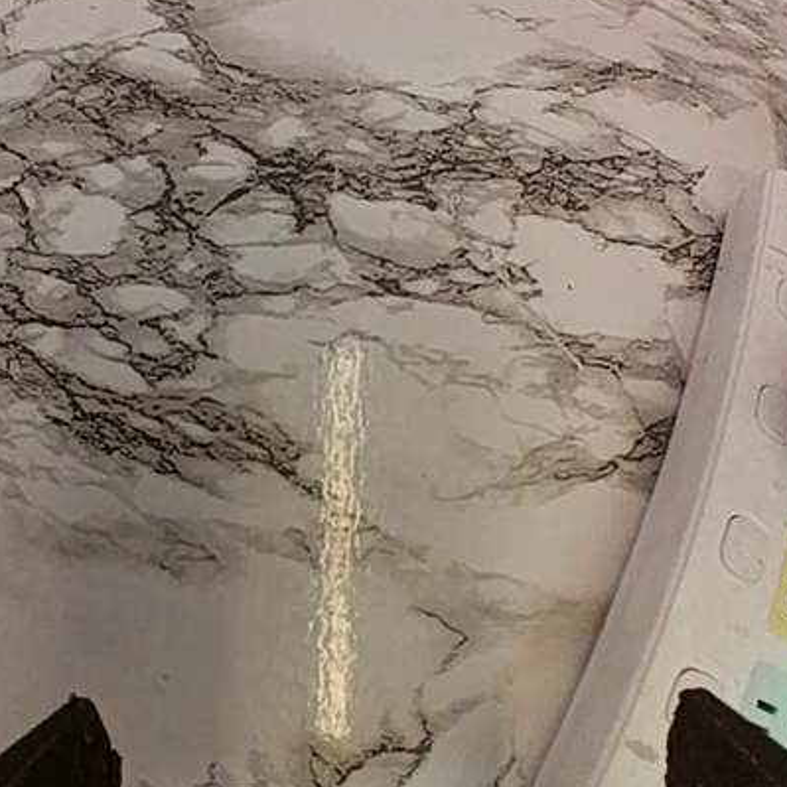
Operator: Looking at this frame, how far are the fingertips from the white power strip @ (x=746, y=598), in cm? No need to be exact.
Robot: Roughly 11 cm.
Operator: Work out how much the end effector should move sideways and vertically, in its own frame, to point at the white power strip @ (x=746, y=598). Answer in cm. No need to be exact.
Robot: 9 cm right, 2 cm down.
